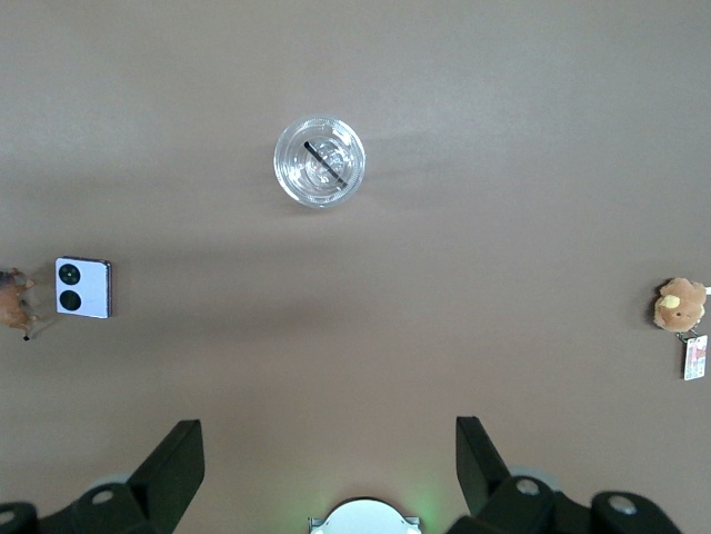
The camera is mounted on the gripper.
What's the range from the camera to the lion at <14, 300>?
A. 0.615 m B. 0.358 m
A
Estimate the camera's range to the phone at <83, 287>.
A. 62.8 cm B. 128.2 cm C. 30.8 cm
A
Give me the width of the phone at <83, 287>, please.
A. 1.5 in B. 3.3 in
B
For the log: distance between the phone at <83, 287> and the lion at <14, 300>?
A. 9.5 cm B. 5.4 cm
A
